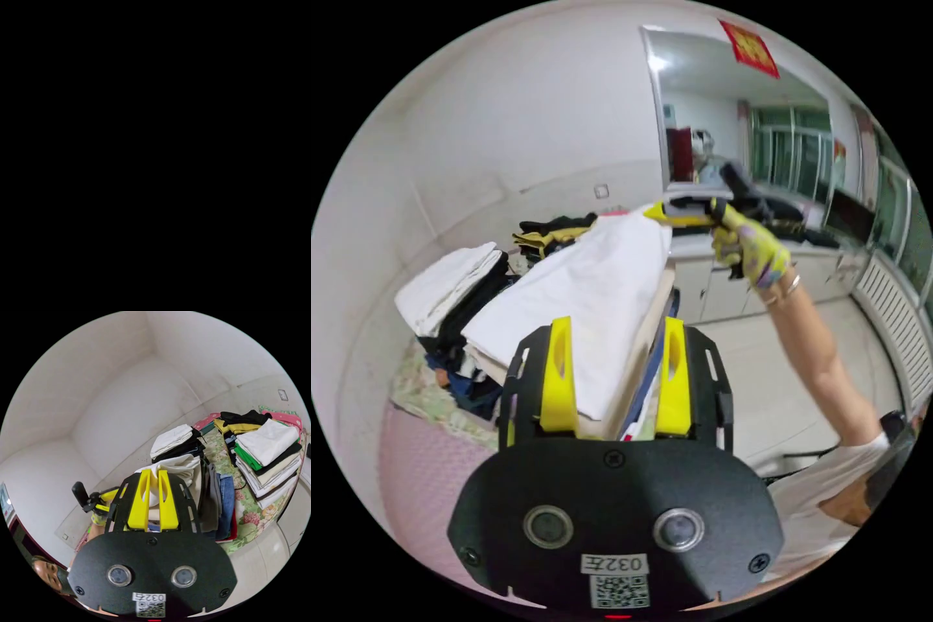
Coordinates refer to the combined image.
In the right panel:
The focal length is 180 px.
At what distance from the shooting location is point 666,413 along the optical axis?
0.066 m

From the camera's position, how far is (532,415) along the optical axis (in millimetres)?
62

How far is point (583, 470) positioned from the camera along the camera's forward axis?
0.042 metres

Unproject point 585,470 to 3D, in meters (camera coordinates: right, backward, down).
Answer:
(-0.011, -0.042, 0.045)

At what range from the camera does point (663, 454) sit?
0.047 m

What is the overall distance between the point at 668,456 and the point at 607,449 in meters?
0.019

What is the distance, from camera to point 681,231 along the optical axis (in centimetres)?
92.6

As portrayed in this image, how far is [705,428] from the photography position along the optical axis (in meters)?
0.060

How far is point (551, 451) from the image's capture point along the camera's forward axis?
0.046 m

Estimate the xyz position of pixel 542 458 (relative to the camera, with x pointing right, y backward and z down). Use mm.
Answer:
(-25, -43, 44)

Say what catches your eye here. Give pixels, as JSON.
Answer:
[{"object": "folded white long-sleeve shirt", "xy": [589, 292]}]

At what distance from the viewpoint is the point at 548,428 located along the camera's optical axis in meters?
0.059

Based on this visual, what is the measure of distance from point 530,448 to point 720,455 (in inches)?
2.45
